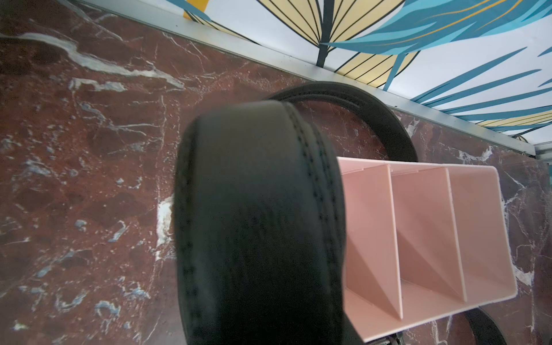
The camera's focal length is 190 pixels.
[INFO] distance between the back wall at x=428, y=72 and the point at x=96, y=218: 389 mm.
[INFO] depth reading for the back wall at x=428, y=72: 254 mm.
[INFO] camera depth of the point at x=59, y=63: 156 mm.
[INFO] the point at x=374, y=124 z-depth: 244 mm.
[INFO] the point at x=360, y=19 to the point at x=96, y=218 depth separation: 48 mm.
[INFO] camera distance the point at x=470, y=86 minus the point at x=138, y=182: 109 mm.
